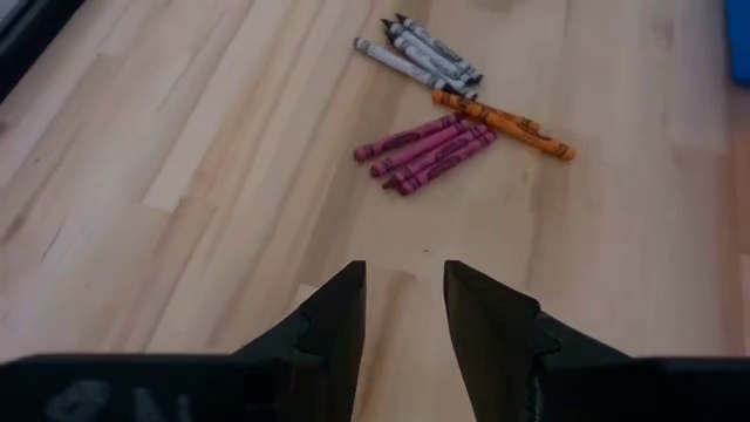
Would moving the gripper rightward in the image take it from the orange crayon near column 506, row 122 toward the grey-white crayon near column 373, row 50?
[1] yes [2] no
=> [2] no
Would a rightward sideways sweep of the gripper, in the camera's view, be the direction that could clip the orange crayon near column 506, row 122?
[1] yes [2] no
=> [1] yes
